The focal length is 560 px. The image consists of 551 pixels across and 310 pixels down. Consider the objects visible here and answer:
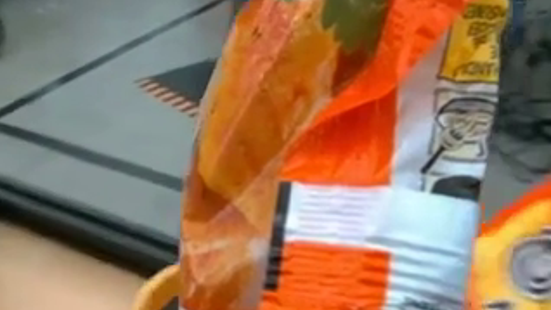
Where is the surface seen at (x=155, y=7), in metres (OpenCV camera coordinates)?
(-0.736, -0.882, 3.444)

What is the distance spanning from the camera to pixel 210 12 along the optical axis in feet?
11.108

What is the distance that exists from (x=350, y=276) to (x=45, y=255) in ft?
0.904

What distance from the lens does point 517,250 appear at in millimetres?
180

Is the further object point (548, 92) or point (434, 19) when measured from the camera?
point (548, 92)

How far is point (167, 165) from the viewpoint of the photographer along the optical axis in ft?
6.299

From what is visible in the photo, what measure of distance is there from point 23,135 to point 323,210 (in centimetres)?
219.5

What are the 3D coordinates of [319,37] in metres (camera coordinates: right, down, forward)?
(0.006, -0.016, 0.079)

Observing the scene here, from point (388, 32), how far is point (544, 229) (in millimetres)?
131

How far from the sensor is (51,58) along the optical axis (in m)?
2.697

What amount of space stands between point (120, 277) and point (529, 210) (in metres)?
0.200

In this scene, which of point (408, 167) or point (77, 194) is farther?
point (77, 194)

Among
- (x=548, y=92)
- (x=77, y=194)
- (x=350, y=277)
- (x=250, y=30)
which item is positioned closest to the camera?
(x=350, y=277)

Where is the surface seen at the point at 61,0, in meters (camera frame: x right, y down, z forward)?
(-1.337, -0.956, 3.481)

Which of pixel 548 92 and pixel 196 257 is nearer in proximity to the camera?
pixel 196 257

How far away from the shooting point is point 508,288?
17.4 cm

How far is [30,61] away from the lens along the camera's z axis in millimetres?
2664

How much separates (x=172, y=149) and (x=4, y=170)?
0.587 metres

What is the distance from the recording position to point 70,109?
2242 millimetres

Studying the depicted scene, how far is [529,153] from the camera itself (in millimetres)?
2226

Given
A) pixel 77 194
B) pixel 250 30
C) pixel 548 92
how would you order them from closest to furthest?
1. pixel 250 30
2. pixel 77 194
3. pixel 548 92

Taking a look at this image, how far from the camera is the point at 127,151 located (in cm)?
198.5
